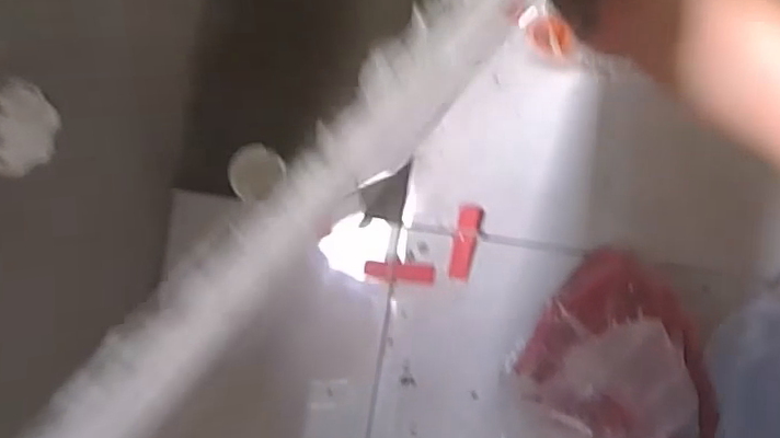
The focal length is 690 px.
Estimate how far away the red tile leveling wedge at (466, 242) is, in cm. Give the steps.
Opposite edges: (474, 204), (456, 280)
True span ≈ 7.7 cm
Span in pixels = √((474 - 456)² + (280 - 204)²) = 78 px
Distance from the camera = focal length · true span / span in pixels = 690 · 7.7 / 78 = 68.1 cm
